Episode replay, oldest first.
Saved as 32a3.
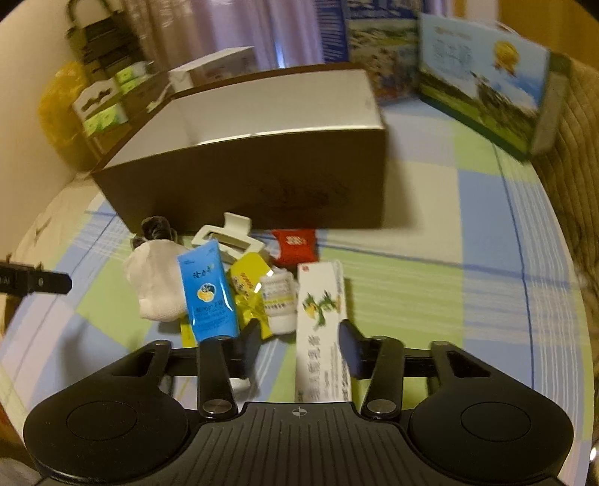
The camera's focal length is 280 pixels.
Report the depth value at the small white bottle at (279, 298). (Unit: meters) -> 0.223 meters.
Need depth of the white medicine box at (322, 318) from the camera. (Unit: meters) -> 0.217 meters.
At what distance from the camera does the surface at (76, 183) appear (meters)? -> 1.224 meters.
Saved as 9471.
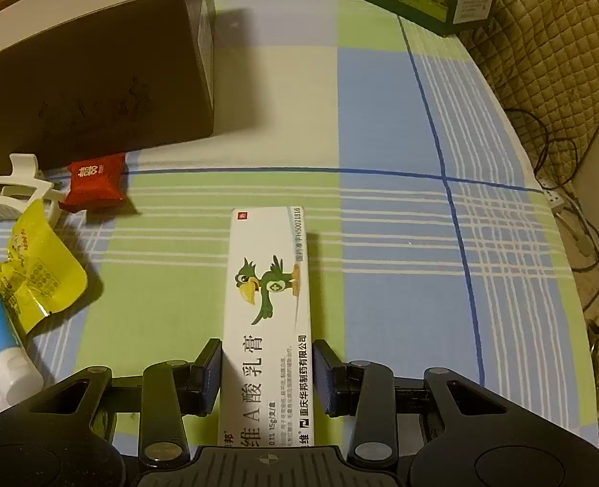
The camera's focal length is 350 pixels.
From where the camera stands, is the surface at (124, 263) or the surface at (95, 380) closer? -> The surface at (95, 380).
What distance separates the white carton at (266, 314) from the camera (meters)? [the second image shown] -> 0.141 meters.
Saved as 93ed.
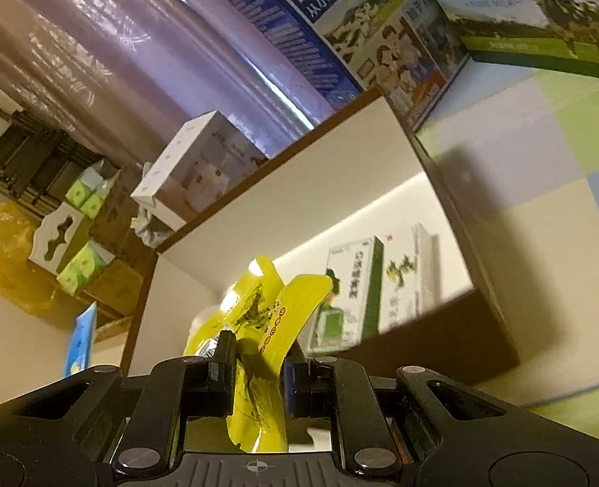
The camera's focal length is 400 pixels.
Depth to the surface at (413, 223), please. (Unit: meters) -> 0.402 meters.
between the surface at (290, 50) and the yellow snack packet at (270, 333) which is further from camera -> The surface at (290, 50).
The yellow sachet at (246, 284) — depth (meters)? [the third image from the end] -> 0.251 meters.
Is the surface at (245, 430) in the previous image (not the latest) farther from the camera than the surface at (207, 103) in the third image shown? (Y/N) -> N.
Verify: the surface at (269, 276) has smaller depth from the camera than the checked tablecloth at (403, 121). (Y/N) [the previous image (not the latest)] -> Y.
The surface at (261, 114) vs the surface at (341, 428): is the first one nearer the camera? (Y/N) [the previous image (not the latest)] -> N.
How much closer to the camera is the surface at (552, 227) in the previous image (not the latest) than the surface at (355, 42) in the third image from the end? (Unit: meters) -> 0.149 meters.
